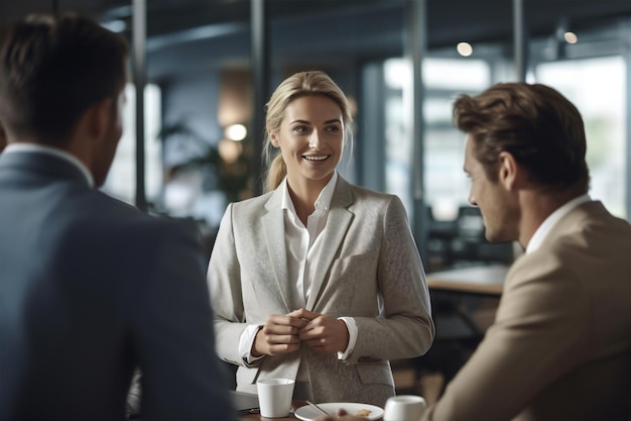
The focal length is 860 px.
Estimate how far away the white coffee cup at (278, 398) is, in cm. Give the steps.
Edge pixels: (274, 378), (274, 418)
True size ~ 9.6 cm
Apparent size = 418 - 378 = 40 px
Depth = focal length * true size / apparent size = 860 * 9.6 / 40 = 206.4 cm
